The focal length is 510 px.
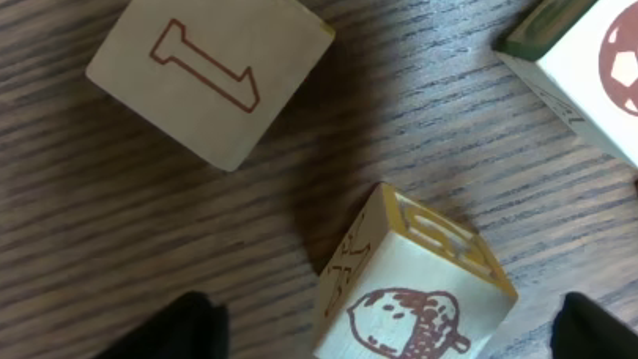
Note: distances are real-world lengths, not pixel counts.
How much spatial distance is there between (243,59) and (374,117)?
1.64 inches

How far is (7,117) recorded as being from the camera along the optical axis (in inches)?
4.89

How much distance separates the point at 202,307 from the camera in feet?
0.321

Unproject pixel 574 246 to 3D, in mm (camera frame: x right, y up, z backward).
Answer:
(65, -17, -126)

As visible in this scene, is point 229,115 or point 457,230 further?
point 457,230

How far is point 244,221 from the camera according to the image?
5.07 inches

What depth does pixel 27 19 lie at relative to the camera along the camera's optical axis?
117 mm

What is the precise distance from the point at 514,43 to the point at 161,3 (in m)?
0.068

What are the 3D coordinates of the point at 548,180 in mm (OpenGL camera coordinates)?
(56, 0, -121)

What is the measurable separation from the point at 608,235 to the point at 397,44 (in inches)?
2.85

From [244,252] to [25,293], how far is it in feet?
0.185

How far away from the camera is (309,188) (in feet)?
0.410

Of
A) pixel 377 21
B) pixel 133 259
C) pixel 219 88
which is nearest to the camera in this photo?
pixel 219 88

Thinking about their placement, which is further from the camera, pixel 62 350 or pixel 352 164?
pixel 62 350

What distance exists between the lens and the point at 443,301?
98 millimetres

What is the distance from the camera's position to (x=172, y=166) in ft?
0.412

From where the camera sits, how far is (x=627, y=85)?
0.083 m

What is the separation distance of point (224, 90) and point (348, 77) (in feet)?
0.122

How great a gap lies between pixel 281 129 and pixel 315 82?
14 millimetres

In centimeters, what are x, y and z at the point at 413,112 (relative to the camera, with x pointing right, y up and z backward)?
(2.2, 1.6, -11.8)

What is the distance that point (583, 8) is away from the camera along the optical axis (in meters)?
0.083

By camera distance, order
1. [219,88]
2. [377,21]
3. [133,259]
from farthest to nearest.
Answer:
[133,259]
[377,21]
[219,88]
